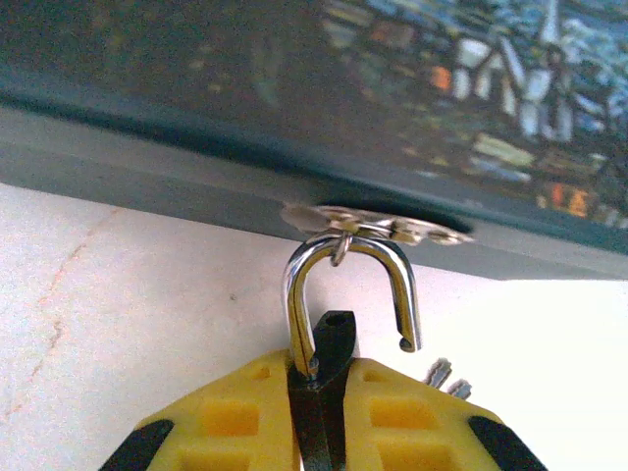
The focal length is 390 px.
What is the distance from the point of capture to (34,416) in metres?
0.092

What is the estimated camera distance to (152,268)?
4.04 inches

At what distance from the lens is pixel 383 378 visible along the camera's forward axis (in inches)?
3.12

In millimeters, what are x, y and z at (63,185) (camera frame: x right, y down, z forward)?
(-58, -11, 88)

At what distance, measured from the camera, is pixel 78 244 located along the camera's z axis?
98 millimetres

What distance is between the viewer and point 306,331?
0.261 feet

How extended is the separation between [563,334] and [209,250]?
12.8 cm

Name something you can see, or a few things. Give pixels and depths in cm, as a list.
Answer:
- padlock [335, 329]: 9.2 cm

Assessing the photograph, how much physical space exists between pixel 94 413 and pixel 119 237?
44mm

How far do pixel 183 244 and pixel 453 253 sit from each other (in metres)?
0.072

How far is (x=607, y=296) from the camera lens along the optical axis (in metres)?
0.147

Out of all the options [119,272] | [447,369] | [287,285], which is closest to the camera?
[287,285]

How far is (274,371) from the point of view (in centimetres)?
8.2

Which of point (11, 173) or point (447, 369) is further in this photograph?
point (447, 369)

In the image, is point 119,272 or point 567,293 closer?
point 119,272

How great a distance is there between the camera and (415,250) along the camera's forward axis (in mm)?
103

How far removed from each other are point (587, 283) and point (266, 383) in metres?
0.132

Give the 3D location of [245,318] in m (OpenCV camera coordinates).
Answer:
(-0.019, 0.023, 0.108)
